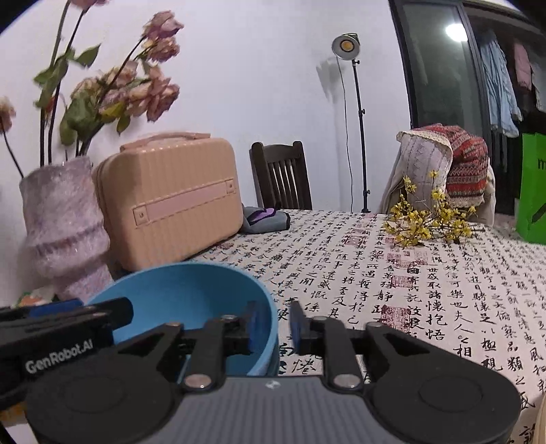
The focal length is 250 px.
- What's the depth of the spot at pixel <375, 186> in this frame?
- 180.1 cm
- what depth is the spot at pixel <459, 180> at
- 87.3 cm
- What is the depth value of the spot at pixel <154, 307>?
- 18.7 cm
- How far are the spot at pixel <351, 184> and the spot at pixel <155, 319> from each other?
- 190.0 cm
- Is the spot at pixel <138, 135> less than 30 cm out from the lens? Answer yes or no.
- no
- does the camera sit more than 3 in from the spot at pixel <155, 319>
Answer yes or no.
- yes
